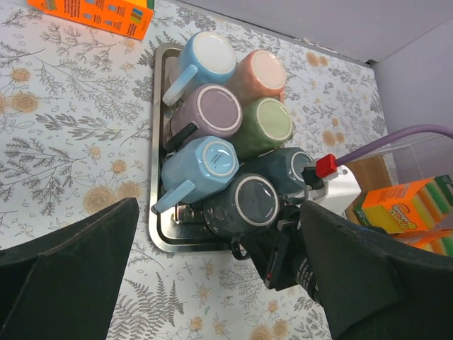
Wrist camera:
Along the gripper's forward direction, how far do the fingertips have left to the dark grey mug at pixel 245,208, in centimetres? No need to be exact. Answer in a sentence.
The along-axis distance from the fingertips to the dark grey mug at pixel 245,208 works out to 12 centimetres.
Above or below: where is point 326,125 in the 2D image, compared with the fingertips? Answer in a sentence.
In the 2D image, point 326,125 is above the fingertips.
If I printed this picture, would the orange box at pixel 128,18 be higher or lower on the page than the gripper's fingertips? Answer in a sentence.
In the picture, the orange box at pixel 128,18 appears higher than the gripper's fingertips.
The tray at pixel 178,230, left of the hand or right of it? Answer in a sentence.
Relative to the gripper, the tray at pixel 178,230 is on the left.
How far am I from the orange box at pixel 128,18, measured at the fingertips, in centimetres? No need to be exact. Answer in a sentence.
The straight-line distance between the gripper tips and the orange box at pixel 128,18 is 39 centimetres.
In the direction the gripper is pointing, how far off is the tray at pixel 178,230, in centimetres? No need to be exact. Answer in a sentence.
Along the tool axis, the tray at pixel 178,230 sits beyond the tool tip by 12 centimetres.
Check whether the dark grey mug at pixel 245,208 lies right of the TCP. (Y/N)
Y
